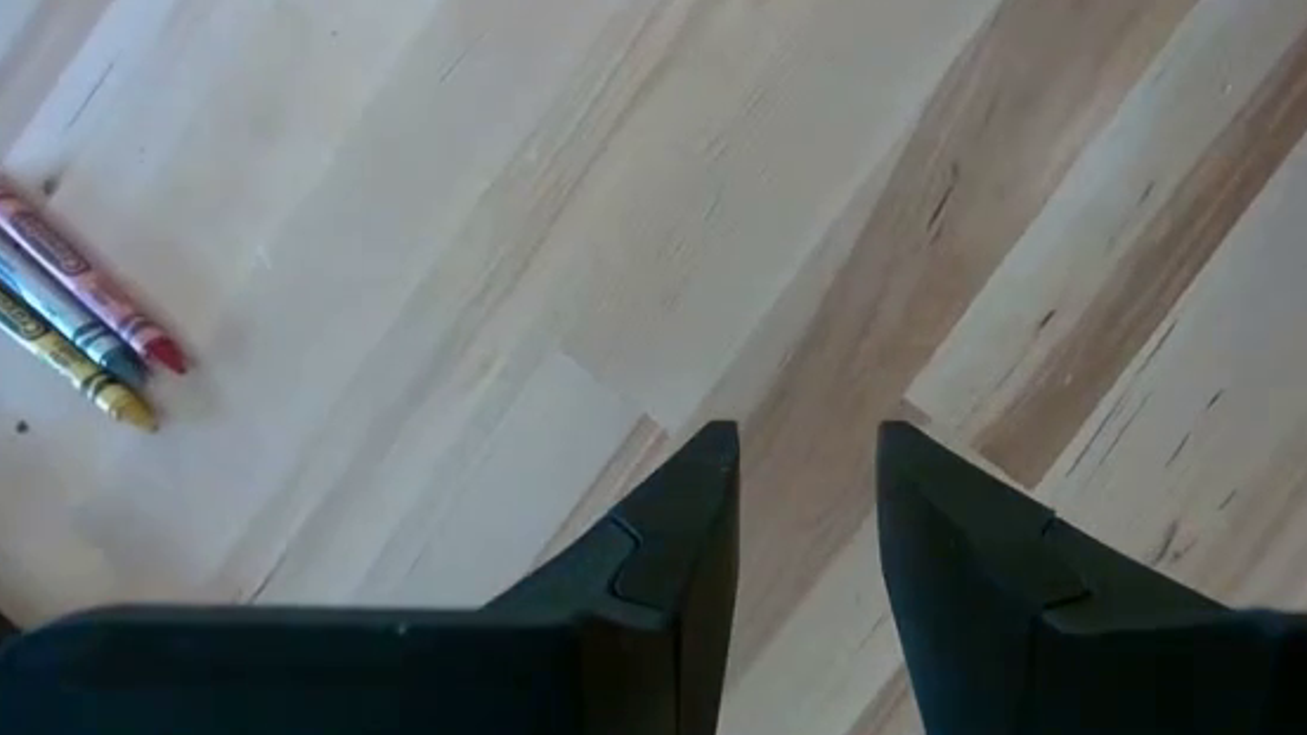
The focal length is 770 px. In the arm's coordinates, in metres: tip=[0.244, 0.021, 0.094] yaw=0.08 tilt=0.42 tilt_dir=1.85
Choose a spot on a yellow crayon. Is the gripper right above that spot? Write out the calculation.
Yellow crayon: pixel (69, 358)
Going straight down, the gripper lands at: (815, 418)
Offset right in the picture: about -0.224 m
Offset up in the picture: about 0.018 m
Picture right, in the arm's axes = (cos(yaw), sin(yaw)) = (cos(0.08), sin(0.08)) = (0.997, 0.080)
Picture up, in the arm's axes = (-sin(yaw), cos(yaw)) = (-0.080, 0.997)
Move = offset right * picture right + offset up * picture up = -0.224 * (0.997, 0.080) + 0.018 * (-0.080, 0.997) = (-0.225, 0.000) m
Target = tip + move = (0.244, 0.021) + (-0.225, 0.000) = (0.019, 0.021) m
Distance to move = sqrt((-0.225)^2 + 0.000^2) = 0.225 m
Lined up (within 0.02 m)? 0.225 >= 0.02, so no
